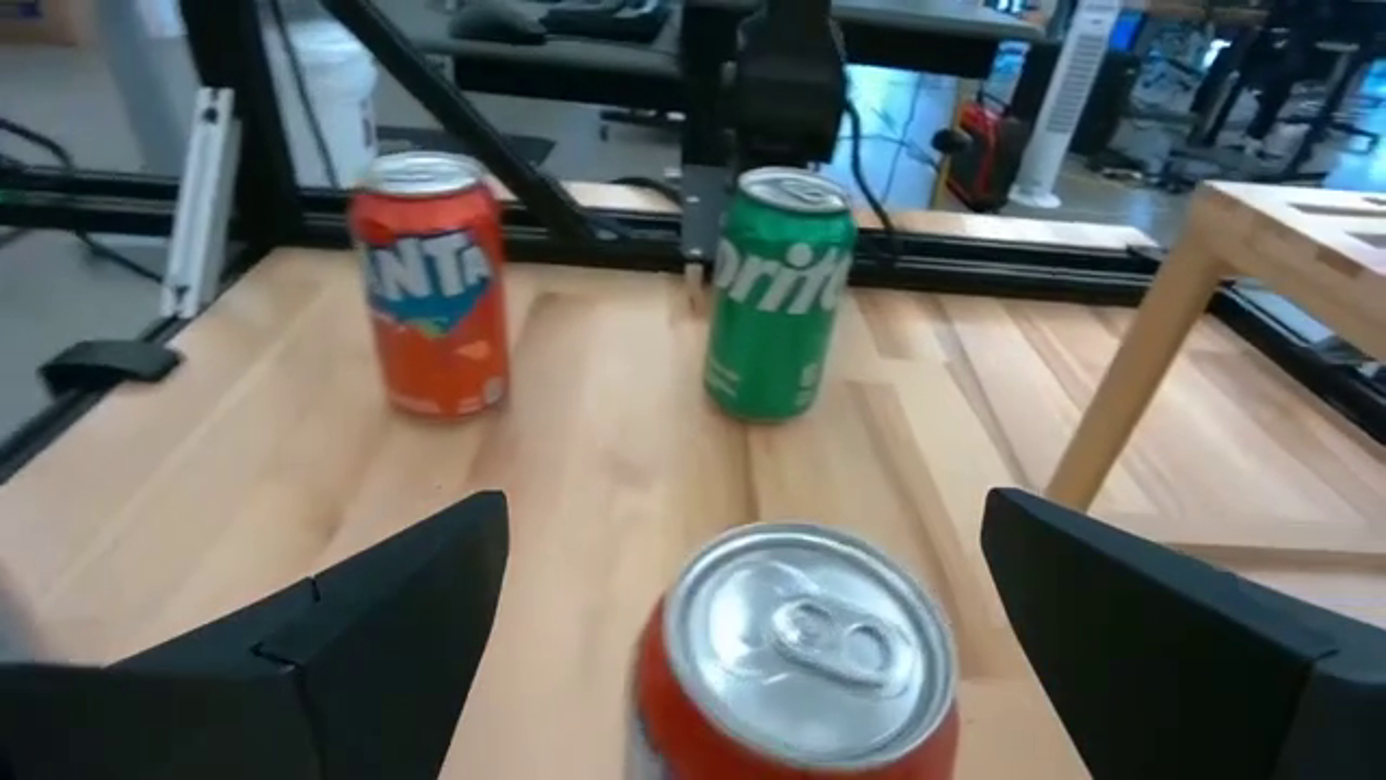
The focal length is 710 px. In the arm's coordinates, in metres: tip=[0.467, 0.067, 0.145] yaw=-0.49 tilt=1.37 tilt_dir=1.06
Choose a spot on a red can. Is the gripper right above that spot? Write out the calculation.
Red can: pixel (800, 648)
Going straight down, the gripper lands at: (732, 650)
Offset right in the picture ~ 0.013 m
Offset up in the picture ~ 0.001 m
Picture right, in the arm's axes = (cos(yaw), sin(yaw)) = (cos(-0.49), sin(-0.49)) = (0.882, -0.471)
Picture up, in the arm's axes = (-sin(yaw), cos(yaw)) = (0.471, 0.882)
Move = offset right * picture right + offset up * picture up = 0.013 * (0.882, -0.471) + 0.001 * (0.471, 0.882) = (0.012, -0.005) m
New position = tip + move = (0.467, 0.067) + (0.012, -0.005) = (0.479, 0.062) m
Distance to move = sqrt(0.012**2 + (-0.005)**2) = 0.013 m
Lined up (within 0.02 m)? 0.013 < 0.02, so yes
